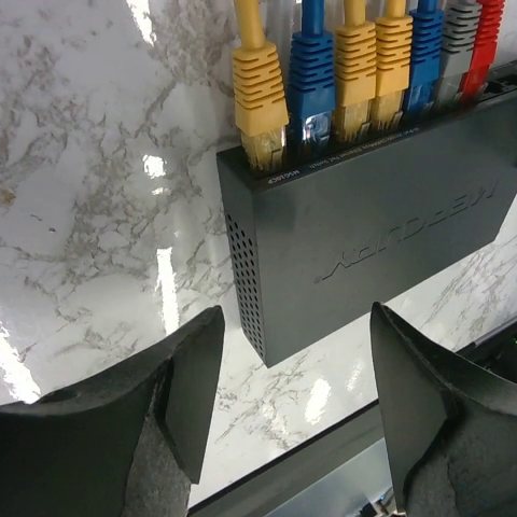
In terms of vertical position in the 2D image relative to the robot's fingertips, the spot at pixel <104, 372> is further down.
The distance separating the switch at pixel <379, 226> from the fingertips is 5.1 cm.
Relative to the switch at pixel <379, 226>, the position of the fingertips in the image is lower.
